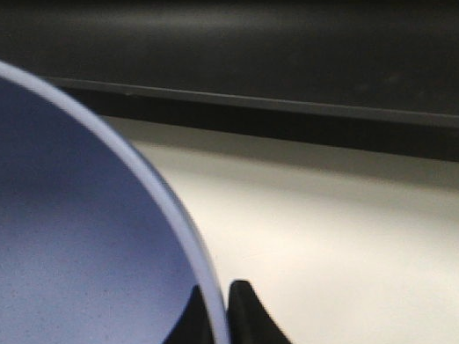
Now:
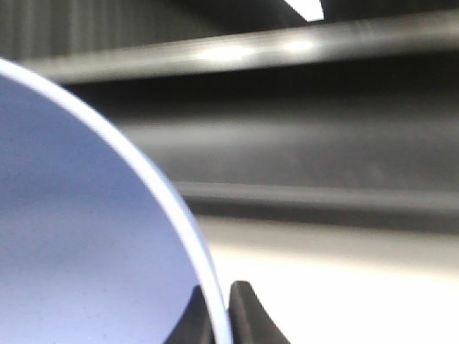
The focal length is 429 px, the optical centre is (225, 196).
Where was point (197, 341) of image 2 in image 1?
on the gripper
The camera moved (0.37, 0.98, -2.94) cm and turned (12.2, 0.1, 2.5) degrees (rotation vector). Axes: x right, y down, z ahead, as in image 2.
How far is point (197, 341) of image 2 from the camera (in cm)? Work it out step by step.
In image 1: it moves with the camera, so can't triangulate
Estimated depth: about 8.3 cm
